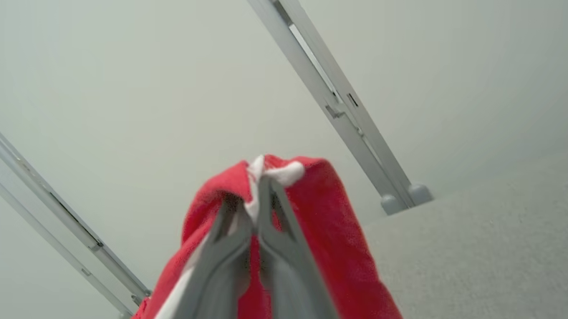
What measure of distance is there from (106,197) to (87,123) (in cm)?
27.1

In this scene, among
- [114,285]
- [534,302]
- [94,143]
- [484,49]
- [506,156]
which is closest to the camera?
[534,302]

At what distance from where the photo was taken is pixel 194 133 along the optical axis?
0.901 metres

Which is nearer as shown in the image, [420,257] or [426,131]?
[420,257]

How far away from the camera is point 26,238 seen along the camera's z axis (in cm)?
112.7

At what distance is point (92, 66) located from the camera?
0.868 m

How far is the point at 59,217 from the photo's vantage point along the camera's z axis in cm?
119.4

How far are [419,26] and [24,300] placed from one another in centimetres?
132.4

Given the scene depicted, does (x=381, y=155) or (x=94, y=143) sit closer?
(x=381, y=155)

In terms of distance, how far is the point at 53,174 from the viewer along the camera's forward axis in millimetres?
1124

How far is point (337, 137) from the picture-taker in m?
0.821

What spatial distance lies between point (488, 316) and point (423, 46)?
0.507 m

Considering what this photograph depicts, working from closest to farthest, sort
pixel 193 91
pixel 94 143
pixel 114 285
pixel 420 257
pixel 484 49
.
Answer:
pixel 420 257
pixel 484 49
pixel 193 91
pixel 94 143
pixel 114 285

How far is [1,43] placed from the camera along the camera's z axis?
903 millimetres

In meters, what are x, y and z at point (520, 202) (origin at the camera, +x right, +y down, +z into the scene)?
(0.273, 0.050, 0.441)

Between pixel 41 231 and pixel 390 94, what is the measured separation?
1.234m

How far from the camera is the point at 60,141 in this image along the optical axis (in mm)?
1035

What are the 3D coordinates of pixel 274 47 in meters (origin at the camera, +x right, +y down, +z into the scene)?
(-0.021, -0.236, 0.750)

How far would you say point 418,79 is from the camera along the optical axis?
72.2 centimetres

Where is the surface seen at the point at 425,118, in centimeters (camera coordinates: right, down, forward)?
(28.4, -8.3, 75.7)

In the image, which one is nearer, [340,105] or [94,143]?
[340,105]

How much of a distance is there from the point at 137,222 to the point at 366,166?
30.02 inches

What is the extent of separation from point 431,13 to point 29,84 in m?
1.049
